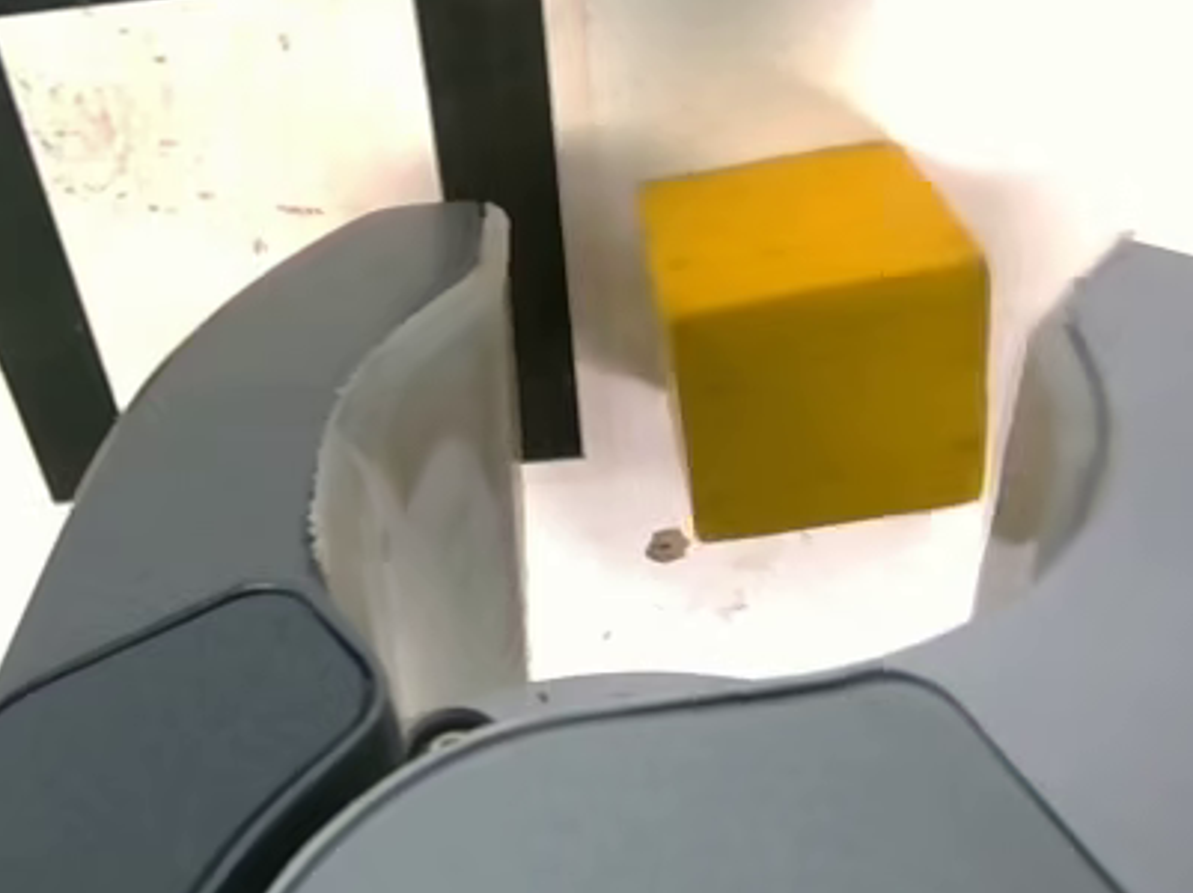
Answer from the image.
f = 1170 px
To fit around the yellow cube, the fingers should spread 40 mm.
